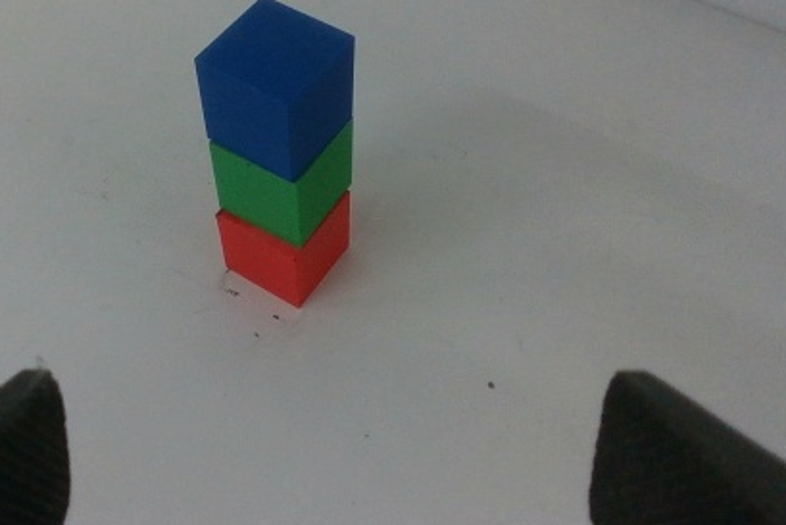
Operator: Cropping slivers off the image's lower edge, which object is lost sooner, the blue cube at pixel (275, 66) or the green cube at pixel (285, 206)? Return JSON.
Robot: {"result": "the green cube"}
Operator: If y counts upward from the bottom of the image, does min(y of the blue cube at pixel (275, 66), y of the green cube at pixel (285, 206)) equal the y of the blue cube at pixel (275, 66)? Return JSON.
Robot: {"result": "no"}
